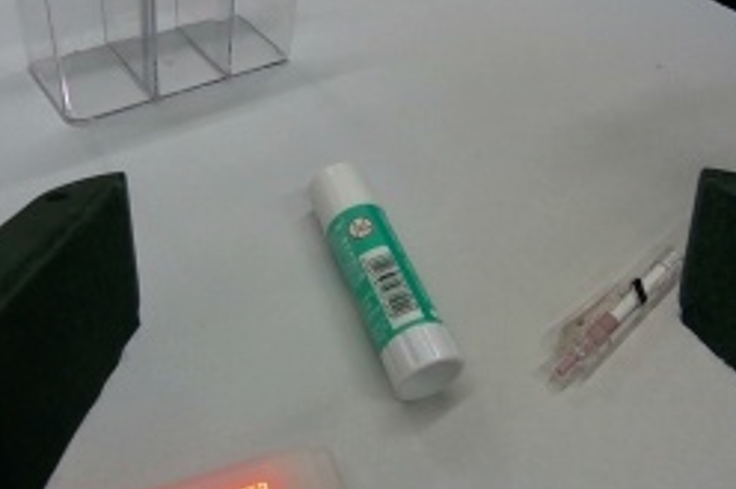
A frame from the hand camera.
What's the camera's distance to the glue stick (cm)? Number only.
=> 21.1
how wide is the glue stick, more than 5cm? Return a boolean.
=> False
